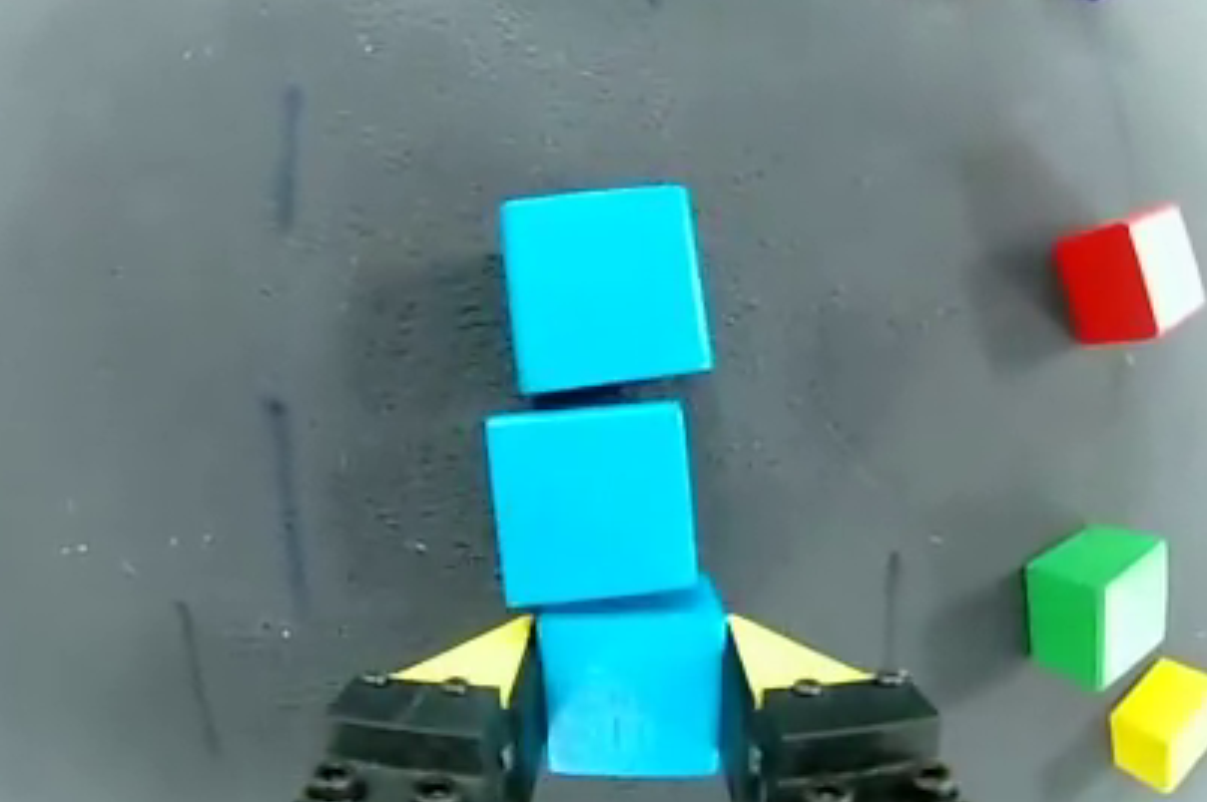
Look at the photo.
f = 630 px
Quick check: width of the blue cube seen at (606, 276), in cm? No need to be exact. Tell me briefly.
=> Best guess: 3 centimeters.
Depth to the blue cube seen at (606, 276), please. In cm, please. No need to be exact. Tell me briefly.
=> Roughly 9 centimeters.
